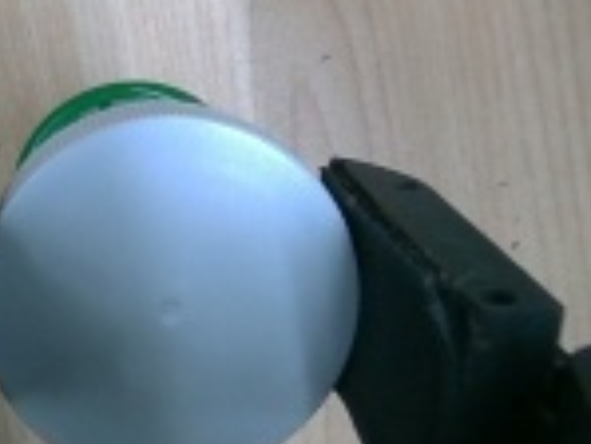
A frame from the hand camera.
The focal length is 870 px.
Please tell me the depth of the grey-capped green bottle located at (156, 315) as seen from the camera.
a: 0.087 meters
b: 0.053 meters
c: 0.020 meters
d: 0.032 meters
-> a: 0.087 meters
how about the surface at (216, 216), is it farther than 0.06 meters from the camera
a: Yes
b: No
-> a: Yes
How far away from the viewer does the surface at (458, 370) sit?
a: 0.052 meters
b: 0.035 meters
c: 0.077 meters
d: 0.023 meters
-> c: 0.077 meters
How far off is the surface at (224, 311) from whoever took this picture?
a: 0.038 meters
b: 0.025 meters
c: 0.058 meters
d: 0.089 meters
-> d: 0.089 meters
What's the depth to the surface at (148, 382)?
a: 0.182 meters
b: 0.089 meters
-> b: 0.089 meters
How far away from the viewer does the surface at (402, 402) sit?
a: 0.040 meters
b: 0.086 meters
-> b: 0.086 meters
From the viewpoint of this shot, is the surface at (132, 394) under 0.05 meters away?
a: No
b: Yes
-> a: No
